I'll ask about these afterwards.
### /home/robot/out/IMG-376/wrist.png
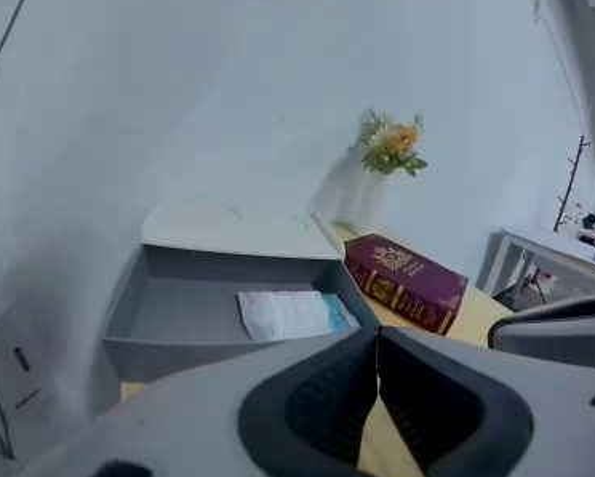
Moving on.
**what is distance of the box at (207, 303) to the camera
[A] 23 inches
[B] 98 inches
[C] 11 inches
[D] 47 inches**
[C] 11 inches

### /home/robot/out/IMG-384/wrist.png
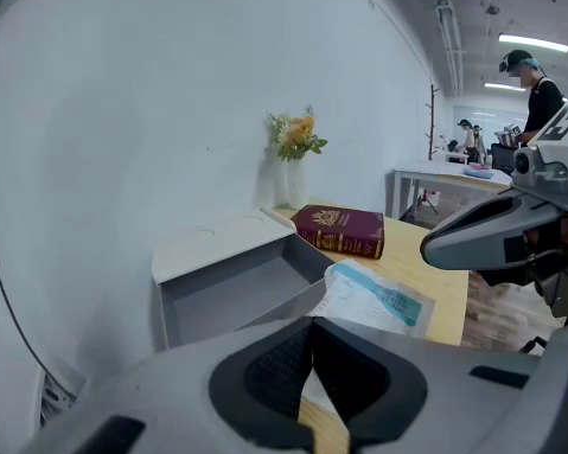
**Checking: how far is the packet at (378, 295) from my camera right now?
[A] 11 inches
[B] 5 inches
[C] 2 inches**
[B] 5 inches

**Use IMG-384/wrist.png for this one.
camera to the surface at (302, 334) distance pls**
4 inches

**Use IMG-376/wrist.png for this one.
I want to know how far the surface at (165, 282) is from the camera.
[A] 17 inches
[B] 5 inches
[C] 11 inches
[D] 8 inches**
[C] 11 inches

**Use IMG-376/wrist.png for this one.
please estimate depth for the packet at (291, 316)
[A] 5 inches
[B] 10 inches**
[B] 10 inches

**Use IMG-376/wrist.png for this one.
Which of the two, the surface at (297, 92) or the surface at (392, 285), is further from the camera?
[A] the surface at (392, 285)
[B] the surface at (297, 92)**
[B] the surface at (297, 92)

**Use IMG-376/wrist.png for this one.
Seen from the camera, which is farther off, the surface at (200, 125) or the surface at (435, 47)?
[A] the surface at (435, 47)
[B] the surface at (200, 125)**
[A] the surface at (435, 47)

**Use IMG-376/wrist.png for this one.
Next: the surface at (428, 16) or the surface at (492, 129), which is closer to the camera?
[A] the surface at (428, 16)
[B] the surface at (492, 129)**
[A] the surface at (428, 16)

